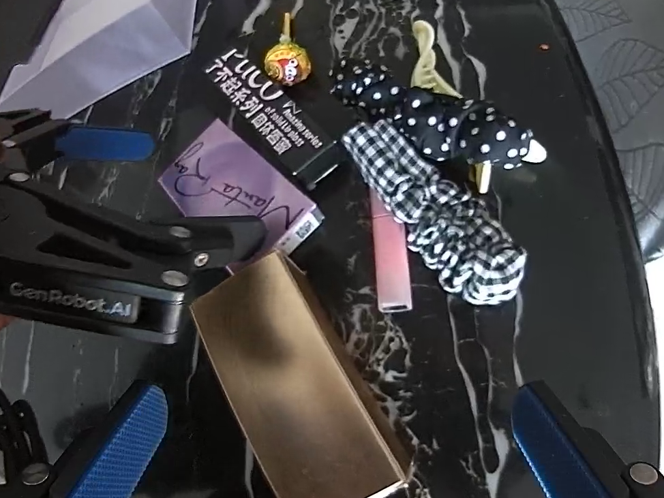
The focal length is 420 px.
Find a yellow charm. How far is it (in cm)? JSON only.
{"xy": [285, 63], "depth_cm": 21.8}
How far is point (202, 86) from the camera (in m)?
0.26
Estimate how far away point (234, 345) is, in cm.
15.4
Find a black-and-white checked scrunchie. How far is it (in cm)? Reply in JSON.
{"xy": [452, 229], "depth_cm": 15.9}
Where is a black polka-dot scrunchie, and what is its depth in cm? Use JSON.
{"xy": [448, 127], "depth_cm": 16.2}
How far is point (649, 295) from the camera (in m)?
0.16
